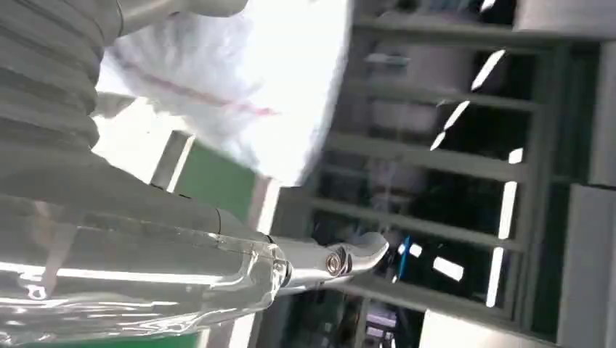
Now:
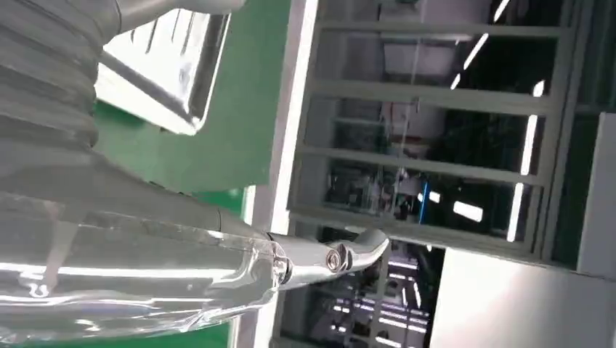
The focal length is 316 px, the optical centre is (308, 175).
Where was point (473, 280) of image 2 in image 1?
[451, 347]
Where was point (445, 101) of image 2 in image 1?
[428, 160]
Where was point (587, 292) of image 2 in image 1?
out of view
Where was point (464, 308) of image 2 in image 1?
out of view
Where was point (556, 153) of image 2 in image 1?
[533, 219]
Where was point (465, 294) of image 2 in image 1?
out of view
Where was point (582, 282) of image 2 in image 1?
out of view
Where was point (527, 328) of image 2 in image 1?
out of view
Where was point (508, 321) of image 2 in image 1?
out of view
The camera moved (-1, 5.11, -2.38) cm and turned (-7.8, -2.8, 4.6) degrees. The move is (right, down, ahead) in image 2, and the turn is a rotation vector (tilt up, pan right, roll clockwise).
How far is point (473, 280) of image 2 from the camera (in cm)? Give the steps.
Match in image 1: (451, 347)
Lens distortion: small
Corrected for the turn = (451, 347) rotated by (7.8, 2.8, -4.6) degrees = (472, 286)
Disparity in y = 286 − 280 = 6 px, too small to triangulate
Estimated depth ≈ 272.6 cm
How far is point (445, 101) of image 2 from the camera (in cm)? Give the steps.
Match in image 1: (428, 160)
Lens distortion: small
Corrected for the turn = (428, 160) rotated by (7.8, 2.8, -4.6) degrees = (445, 105)
Disparity in y = 105 − 101 = 4 px, too small to triangulate
Estimated depth ≈ 292.0 cm
